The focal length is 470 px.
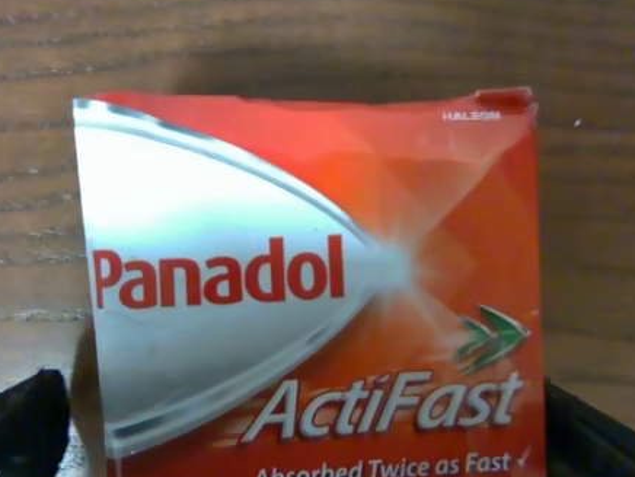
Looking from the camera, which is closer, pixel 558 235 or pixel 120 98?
pixel 120 98

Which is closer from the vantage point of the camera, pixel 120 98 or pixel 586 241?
pixel 120 98

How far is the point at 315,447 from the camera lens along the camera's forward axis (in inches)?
2.66

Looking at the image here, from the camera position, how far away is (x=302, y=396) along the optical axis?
68 millimetres

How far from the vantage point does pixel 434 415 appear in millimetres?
70

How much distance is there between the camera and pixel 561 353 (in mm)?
109

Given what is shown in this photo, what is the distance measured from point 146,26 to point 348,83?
1.80 inches

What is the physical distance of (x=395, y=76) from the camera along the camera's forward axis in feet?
0.345

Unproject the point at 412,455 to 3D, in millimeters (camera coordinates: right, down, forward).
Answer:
(14, 32, 69)

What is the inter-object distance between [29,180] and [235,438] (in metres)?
0.072

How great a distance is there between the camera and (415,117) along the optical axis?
73mm

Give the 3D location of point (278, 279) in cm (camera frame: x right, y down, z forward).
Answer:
(-0.6, 0.6, 6.8)

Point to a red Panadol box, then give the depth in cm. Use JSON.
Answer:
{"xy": [309, 299], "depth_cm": 6.8}

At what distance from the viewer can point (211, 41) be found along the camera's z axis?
101 mm

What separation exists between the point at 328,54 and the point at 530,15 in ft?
0.153

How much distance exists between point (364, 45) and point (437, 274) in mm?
59

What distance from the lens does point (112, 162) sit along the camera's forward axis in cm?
6.7
